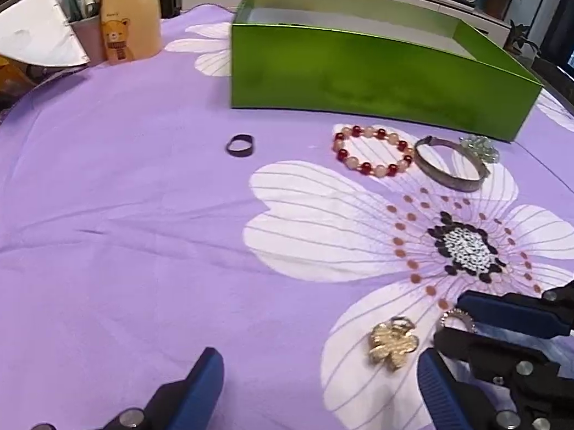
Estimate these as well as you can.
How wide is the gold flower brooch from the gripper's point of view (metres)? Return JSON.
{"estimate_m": 0.025}
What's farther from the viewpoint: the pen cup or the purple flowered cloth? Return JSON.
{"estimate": "pen cup"}
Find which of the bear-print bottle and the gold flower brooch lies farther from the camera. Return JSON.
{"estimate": "bear-print bottle"}
